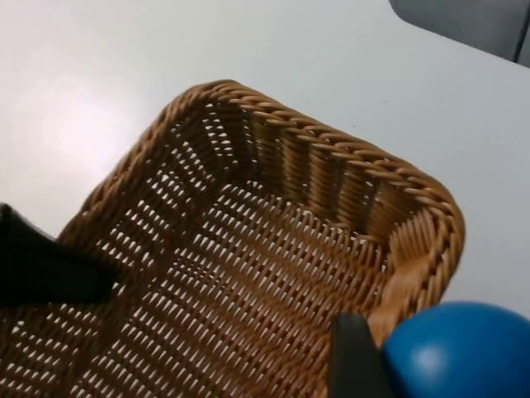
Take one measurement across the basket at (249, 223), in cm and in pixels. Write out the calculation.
Actual size: about 22.3 cm
Edge pixels: (59, 238), (462, 240)
Size in the image = sqrt((462 - 59)^2 + (240 - 238)^2) = 403 px
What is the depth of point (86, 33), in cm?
63.0
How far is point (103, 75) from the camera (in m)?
0.592
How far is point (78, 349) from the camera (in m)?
0.329
